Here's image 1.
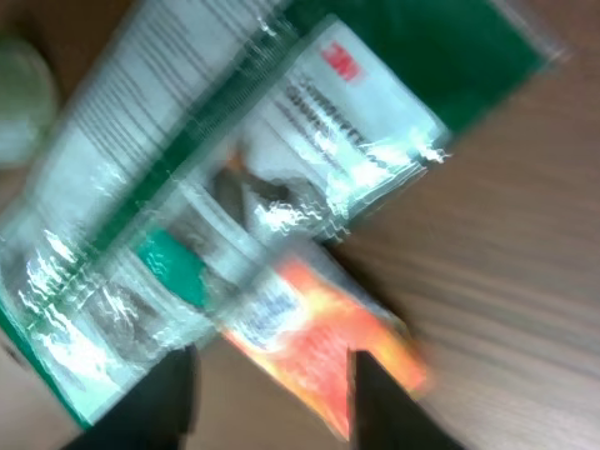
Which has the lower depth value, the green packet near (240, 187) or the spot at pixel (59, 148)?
the green packet near (240, 187)
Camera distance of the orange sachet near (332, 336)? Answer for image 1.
17.0 centimetres or so.
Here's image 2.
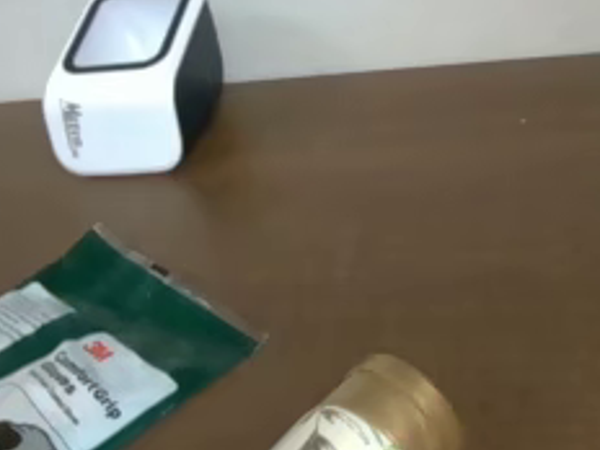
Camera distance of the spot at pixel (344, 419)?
About 27.0 centimetres.
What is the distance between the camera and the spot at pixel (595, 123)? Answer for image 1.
Around 15.5 centimetres.
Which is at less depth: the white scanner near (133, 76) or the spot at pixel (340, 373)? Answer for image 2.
The spot at pixel (340, 373), by the look of it.
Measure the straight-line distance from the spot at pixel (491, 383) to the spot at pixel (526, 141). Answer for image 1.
They're about 10.3 centimetres apart.
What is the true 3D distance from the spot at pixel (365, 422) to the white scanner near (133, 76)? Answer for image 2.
Around 32.7 centimetres.
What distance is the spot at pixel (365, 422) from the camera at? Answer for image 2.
26.8 centimetres or so.
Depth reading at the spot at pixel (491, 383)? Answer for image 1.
That's 18.3 centimetres.
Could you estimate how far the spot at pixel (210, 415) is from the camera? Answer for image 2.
That's 35.6 centimetres.
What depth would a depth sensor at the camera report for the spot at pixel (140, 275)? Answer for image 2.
Its depth is about 44.9 centimetres.
